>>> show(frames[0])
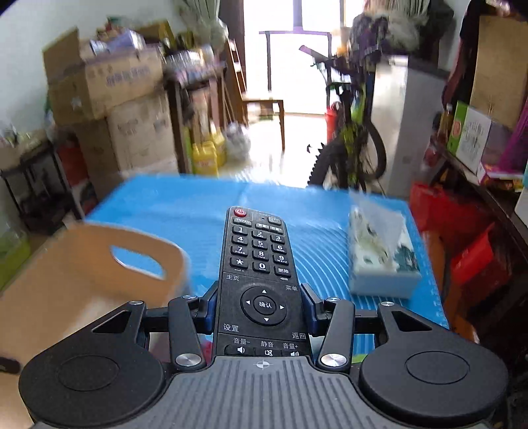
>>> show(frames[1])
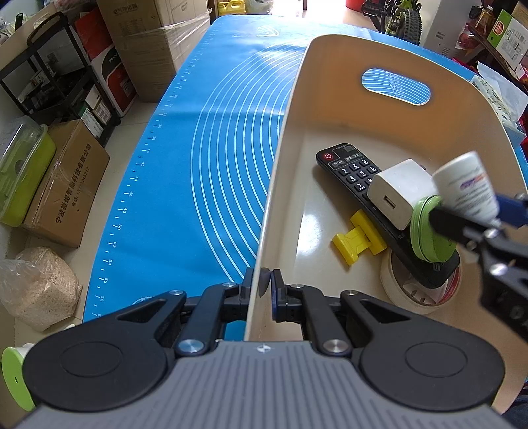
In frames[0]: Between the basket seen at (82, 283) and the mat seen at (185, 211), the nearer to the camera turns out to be the basket.
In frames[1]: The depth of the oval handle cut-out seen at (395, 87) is 31.9 cm.
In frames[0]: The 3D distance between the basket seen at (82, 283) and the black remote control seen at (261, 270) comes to 29.3 cm.
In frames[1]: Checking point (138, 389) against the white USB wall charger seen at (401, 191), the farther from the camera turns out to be the white USB wall charger seen at (401, 191).
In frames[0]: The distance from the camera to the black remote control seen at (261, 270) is 12.6 cm.
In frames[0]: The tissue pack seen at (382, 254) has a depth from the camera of 28.7 cm.
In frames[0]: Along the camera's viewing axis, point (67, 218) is 89.8 cm out.
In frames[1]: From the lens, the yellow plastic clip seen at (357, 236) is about 21.0 cm away.
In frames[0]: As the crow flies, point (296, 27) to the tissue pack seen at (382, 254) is 306.7 cm.
